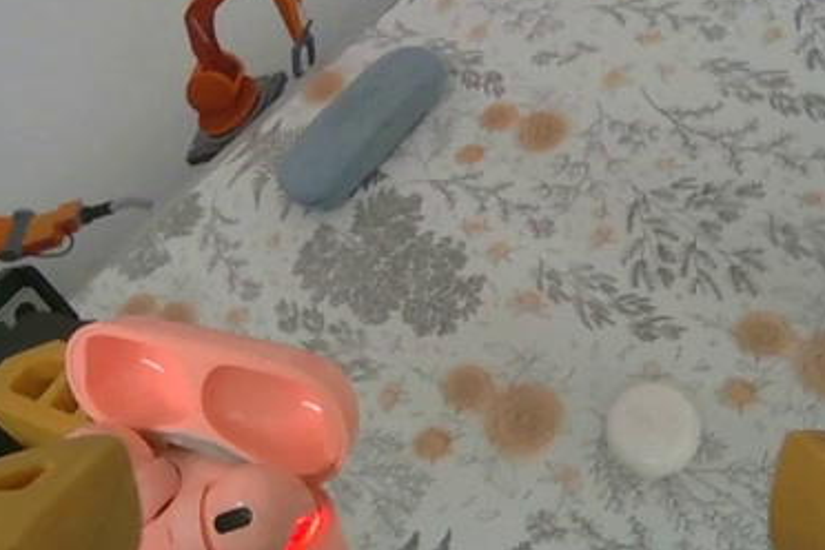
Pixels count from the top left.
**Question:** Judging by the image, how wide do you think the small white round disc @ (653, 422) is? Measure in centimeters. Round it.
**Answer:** 5 centimeters.

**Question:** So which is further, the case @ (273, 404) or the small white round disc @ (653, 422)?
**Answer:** The small white round disc.

